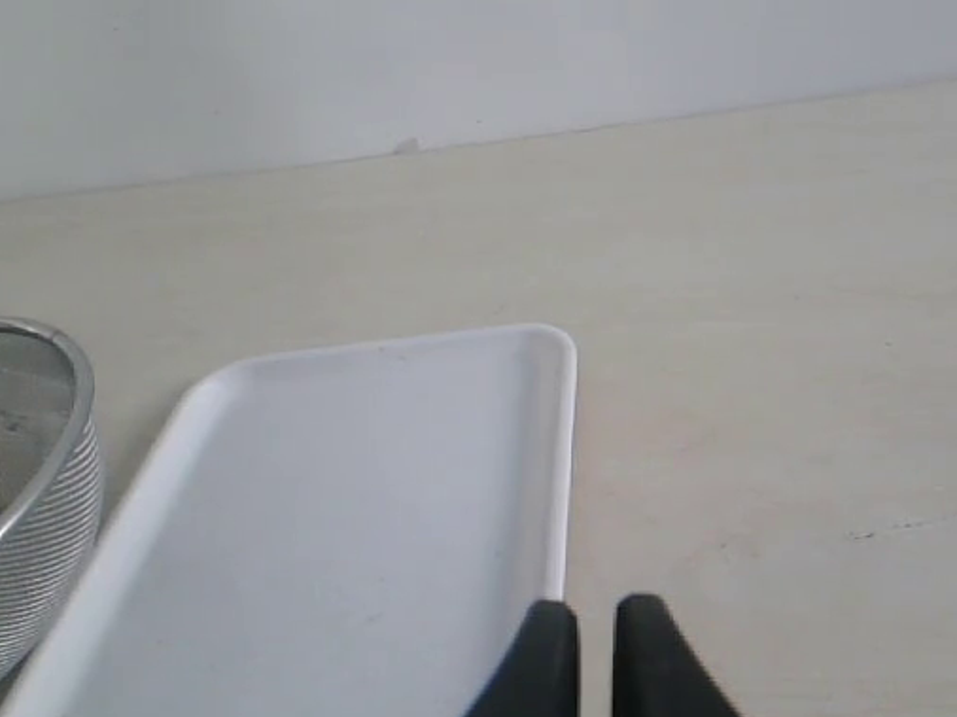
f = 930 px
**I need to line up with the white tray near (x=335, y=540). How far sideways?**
Something like 104 millimetres left.

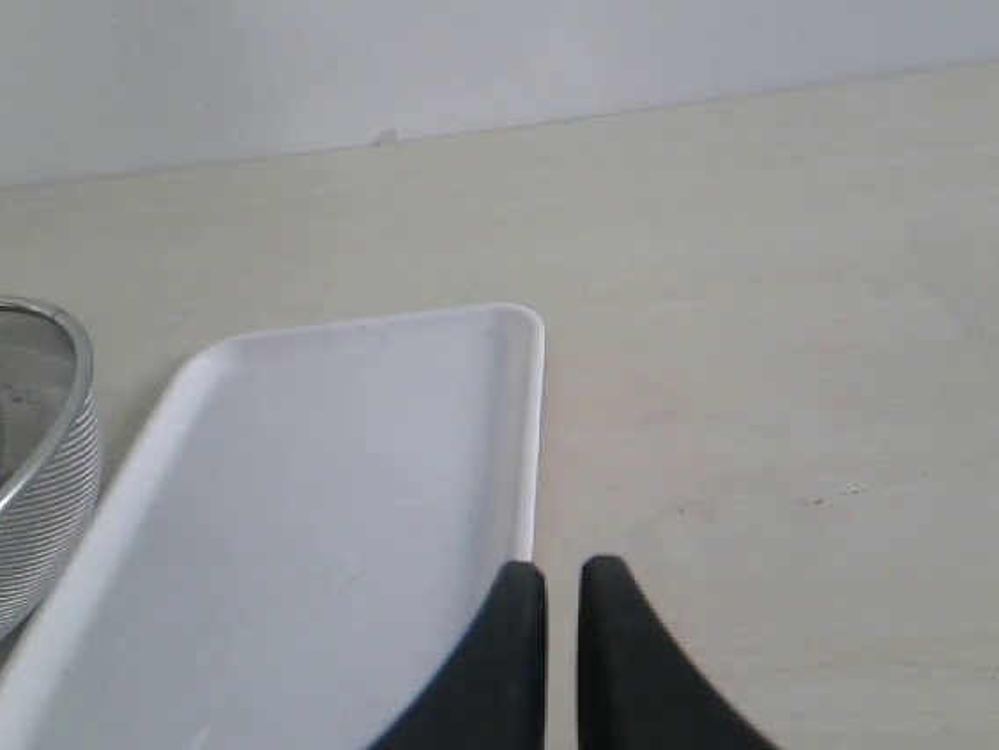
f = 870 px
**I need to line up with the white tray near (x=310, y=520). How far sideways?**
Something like 106 millimetres left.

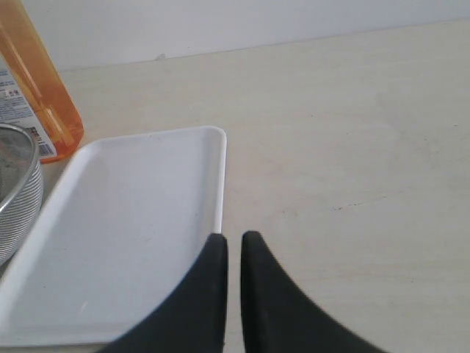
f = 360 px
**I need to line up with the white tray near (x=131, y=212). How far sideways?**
Something like 105 millimetres left.

